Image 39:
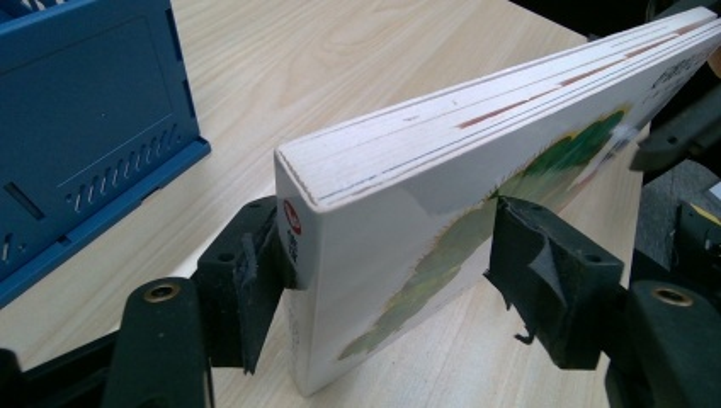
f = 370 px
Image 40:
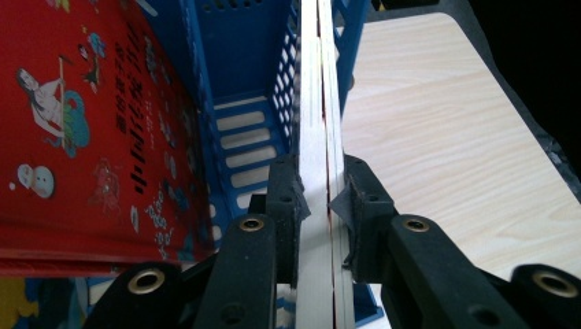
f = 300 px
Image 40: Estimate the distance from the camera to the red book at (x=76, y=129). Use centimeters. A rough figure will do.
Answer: 11
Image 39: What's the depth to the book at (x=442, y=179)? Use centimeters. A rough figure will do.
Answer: 7
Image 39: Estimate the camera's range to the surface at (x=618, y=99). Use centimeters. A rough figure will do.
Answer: 12
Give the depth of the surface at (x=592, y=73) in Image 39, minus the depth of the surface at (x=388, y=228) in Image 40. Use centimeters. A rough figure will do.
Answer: 2
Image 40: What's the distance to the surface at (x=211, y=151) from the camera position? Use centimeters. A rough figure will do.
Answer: 33
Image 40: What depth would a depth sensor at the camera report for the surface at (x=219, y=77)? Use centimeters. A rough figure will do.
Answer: 32
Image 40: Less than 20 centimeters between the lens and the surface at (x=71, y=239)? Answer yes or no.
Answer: yes
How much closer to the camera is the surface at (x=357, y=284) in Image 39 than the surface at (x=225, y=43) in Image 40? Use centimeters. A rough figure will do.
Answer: 19
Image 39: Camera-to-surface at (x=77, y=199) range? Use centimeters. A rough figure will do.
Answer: 17
